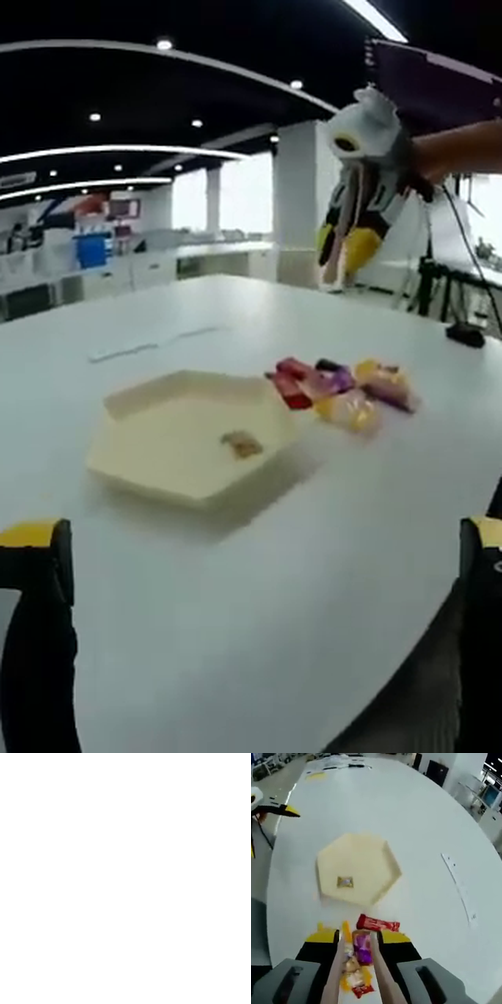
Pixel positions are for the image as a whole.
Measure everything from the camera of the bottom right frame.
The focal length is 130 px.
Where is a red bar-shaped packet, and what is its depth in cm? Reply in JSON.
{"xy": [378, 924], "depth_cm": 27.3}
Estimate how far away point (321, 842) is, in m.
0.394
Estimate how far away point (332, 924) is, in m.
0.280
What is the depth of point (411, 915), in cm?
29.6
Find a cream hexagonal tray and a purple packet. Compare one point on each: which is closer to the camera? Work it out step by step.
Cream hexagonal tray: pixel (358, 868), depth ~ 34.7 cm
Purple packet: pixel (362, 947), depth ~ 24.0 cm
Depths: 24.0 < 34.7
Answer: purple packet
